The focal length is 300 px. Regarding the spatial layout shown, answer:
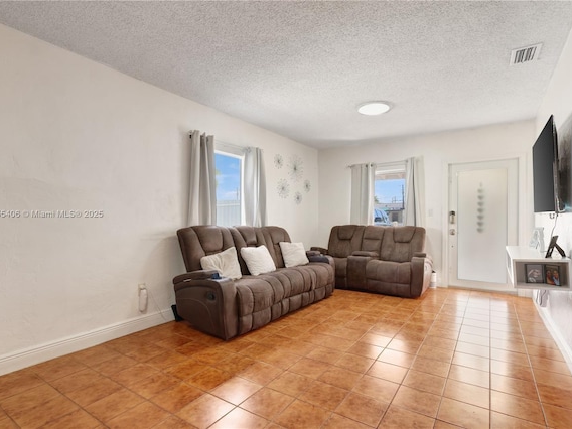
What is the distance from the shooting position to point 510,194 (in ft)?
14.1

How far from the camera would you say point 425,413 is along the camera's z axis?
1687 mm

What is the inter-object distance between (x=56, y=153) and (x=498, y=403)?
369 centimetres

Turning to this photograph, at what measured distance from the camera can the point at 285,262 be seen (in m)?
4.24

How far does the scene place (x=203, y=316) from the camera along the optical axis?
288 centimetres

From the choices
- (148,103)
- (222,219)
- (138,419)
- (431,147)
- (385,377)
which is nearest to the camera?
(138,419)

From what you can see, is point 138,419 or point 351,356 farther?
point 351,356

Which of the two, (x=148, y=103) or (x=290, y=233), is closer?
(x=148, y=103)

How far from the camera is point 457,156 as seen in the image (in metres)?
4.70

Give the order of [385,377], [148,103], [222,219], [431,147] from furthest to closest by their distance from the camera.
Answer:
[431,147] → [222,219] → [148,103] → [385,377]

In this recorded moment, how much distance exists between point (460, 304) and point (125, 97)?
458 cm

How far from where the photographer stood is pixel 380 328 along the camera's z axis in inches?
118

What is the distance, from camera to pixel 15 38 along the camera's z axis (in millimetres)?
2336

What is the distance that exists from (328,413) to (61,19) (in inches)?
126

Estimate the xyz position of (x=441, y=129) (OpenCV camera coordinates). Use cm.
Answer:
(248, -136, 466)

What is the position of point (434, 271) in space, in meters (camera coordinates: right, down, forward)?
(2.44, 0.93, 4.80)

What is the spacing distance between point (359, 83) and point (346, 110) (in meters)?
0.81

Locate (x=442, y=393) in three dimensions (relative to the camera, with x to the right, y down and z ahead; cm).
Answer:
(101, 115, 188)

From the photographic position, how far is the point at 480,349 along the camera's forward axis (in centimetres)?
250

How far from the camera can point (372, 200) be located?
5424 millimetres

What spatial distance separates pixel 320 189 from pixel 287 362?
166 inches

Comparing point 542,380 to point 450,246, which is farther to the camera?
point 450,246

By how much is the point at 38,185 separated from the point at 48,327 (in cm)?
115
